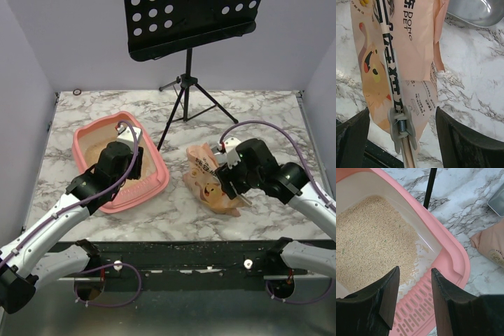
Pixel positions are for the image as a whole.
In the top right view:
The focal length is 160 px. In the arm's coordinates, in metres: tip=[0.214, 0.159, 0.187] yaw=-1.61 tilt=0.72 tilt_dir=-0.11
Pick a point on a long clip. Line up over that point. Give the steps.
Long clip: at (399, 129)
Where the gripper would land: (401, 108)
Error right in the image ≈ -0.002 m
Error up in the image ≈ -0.023 m
Image right, in the arm's axes = (cos(yaw), sin(yaw)) = (cos(-1.61), sin(-1.61)) = (-0.039, -0.999)
Image up, in the arm's axes = (-sin(yaw), cos(yaw)) = (0.999, -0.039)
Move = error right × image right + error up × image up = -0.002 × (-0.039, -0.999) + (-0.023) × (0.999, -0.039) = (-0.023, 0.003) m
New position = tip + move = (0.214, 0.159) + (-0.023, 0.003) = (0.191, 0.162) m
Distance to move = √((-0.023)² + 0.003²) = 0.023 m
Lined up already (within 0.02 m)? 0.023 ≥ 0.02, so no
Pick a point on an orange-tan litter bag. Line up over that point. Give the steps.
Orange-tan litter bag: at (411, 45)
Where the gripper would land: (401, 108)
Error right in the image ≈ 0.013 m
Error up in the image ≈ 0.066 m
Image right, in the arm's axes = (cos(yaw), sin(yaw)) = (cos(-1.61), sin(-1.61)) = (-0.039, -0.999)
Image up, in the arm's axes = (-sin(yaw), cos(yaw)) = (0.999, -0.039)
Move = error right × image right + error up × image up = 0.013 × (-0.039, -0.999) + 0.066 × (0.999, -0.039) = (0.065, -0.016) m
New position = tip + move = (0.214, 0.159) + (0.065, -0.016) = (0.279, 0.143) m
Distance to move = √(0.065² + (-0.016)²) = 0.067 m
Lined up already (within 0.02 m)? 0.067 ≥ 0.02, so no
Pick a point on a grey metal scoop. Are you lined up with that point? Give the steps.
Grey metal scoop: at (479, 7)
Where the gripper would land: (401, 108)
Error right in the image ≈ 0.153 m
Error up in the image ≈ 0.153 m
Image right, in the arm's axes = (cos(yaw), sin(yaw)) = (cos(-1.61), sin(-1.61)) = (-0.039, -0.999)
Image up, in the arm's axes = (-sin(yaw), cos(yaw)) = (0.999, -0.039)
Move = error right × image right + error up × image up = 0.153 × (-0.039, -0.999) + 0.153 × (0.999, -0.039) = (0.147, -0.159) m
New position = tip + move = (0.214, 0.159) + (0.147, -0.159) = (0.361, 0.000) m
Distance to move = √(0.147² + (-0.159)²) = 0.217 m
Lined up (within 0.02 m)? 0.217 ≥ 0.02, so no
